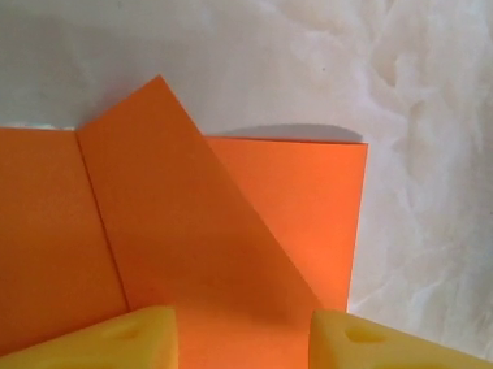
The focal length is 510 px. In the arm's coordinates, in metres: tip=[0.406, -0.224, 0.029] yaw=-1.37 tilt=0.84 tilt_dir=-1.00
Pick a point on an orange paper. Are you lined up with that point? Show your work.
Orange paper: pixel (224, 221)
Going straight down, the gripper lands at: (206, 312)
Offset right in the picture: about 0.004 m
Offset up in the picture: about 0.019 m
Picture right, in the arm's axes = (cos(yaw), sin(yaw)) = (cos(-1.37), sin(-1.37)) = (0.199, -0.980)
Picture up, in the arm's axes = (-sin(yaw), cos(yaw)) = (0.980, 0.199)
Move = offset right * picture right + offset up * picture up = 0.004 * (0.199, -0.980) + 0.019 * (0.980, 0.199) = (0.019, 0.000) m
New position = tip + move = (0.406, -0.224) + (0.019, 0.000) = (0.425, -0.224) m
Distance to move = sqrt(0.019^2 + 0.000^2) = 0.019 m
Lined up (within 0.02 m)? 0.019 < 0.02, so yes
